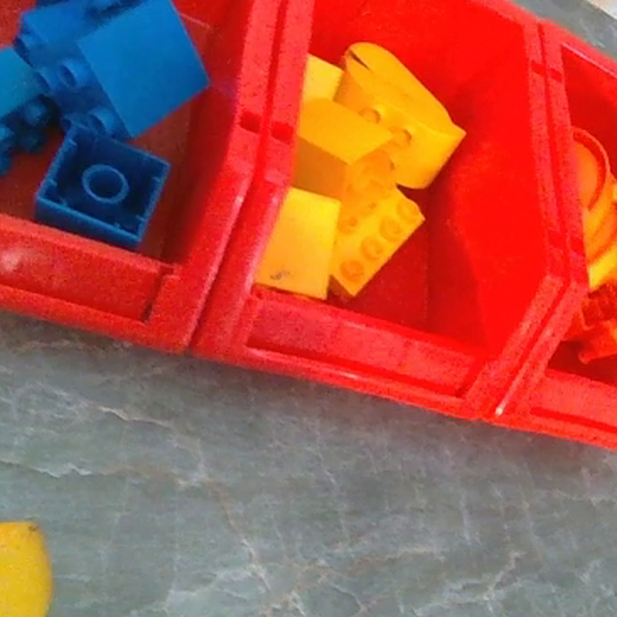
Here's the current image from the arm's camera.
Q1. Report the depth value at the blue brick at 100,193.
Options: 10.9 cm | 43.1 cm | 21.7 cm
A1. 21.7 cm

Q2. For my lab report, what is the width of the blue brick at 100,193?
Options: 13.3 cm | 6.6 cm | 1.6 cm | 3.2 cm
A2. 3.2 cm

